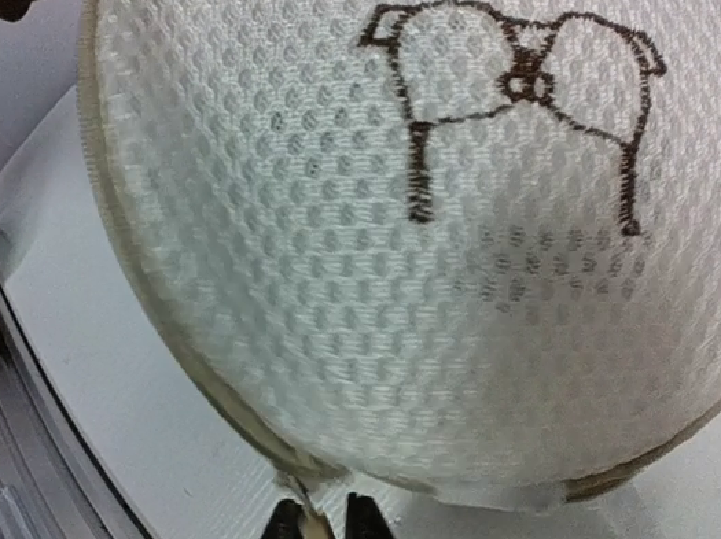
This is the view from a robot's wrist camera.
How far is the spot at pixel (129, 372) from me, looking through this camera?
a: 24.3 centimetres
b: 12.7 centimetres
a
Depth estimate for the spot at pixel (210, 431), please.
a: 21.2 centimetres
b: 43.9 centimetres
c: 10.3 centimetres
a
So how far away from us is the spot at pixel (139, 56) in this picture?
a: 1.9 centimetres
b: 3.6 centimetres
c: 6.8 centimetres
c
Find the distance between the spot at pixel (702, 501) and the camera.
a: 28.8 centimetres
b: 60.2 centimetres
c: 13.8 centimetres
c
